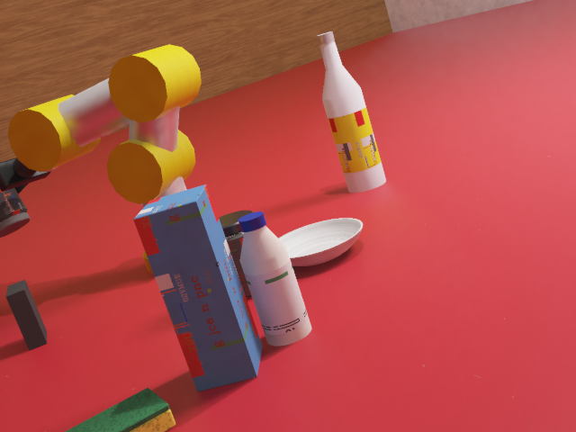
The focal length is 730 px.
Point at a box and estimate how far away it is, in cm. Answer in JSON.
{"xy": [201, 287], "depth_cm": 75.9}
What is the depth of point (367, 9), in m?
5.634
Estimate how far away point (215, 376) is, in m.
0.787
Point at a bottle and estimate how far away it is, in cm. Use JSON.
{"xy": [272, 283], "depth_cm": 82.1}
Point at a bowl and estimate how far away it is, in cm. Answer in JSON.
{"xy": [321, 240], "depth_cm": 115.1}
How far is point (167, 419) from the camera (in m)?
0.730
